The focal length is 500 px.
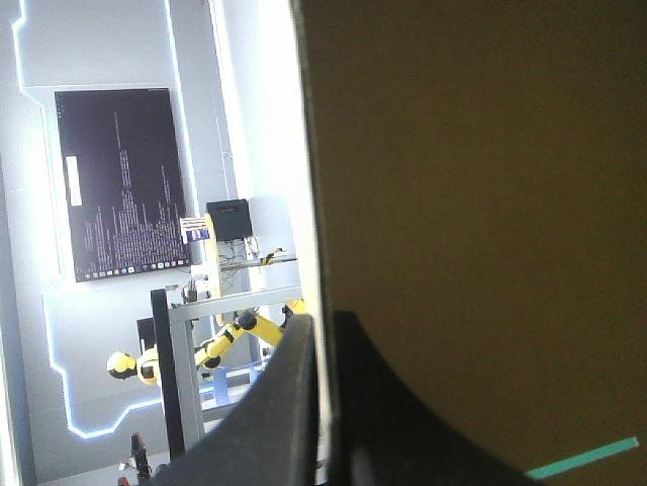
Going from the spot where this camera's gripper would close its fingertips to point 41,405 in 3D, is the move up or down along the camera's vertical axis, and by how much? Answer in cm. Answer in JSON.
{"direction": "down", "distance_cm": 142.4}

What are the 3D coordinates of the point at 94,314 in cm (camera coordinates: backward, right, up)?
(-404.7, -180.5, -77.4)

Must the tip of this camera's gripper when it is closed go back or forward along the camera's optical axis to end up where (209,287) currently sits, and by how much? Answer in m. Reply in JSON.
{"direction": "forward", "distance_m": 3.321}

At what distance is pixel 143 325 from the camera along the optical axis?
3.936m

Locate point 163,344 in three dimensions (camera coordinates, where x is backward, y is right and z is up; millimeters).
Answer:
(-1674, -520, -422)

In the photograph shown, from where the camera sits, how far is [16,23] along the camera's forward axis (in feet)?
13.166

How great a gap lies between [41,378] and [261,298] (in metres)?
2.863

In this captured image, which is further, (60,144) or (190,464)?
(60,144)

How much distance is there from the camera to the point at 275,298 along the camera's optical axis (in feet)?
6.684

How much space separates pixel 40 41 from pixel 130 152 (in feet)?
3.634

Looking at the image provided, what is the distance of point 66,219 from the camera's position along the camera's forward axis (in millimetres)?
4024

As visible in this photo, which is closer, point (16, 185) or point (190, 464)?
point (190, 464)

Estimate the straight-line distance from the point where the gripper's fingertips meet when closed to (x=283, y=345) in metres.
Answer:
0.024

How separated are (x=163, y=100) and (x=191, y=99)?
0.236 meters

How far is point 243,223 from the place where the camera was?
13.532 feet

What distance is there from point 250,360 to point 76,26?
3111 mm

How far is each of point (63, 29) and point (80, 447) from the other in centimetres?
333.9

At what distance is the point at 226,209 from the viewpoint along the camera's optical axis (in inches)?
161.28

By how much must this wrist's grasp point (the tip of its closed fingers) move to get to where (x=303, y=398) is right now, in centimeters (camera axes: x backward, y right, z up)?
(3.9, -0.4, 0.3)

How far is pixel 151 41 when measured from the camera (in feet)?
14.093

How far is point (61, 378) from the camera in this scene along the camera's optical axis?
3.957 meters

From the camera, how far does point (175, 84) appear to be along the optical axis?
4.331m

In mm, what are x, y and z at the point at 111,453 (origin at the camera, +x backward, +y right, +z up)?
(-4031, -1656, -1876)

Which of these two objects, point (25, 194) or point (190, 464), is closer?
point (190, 464)

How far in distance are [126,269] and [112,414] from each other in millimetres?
1156
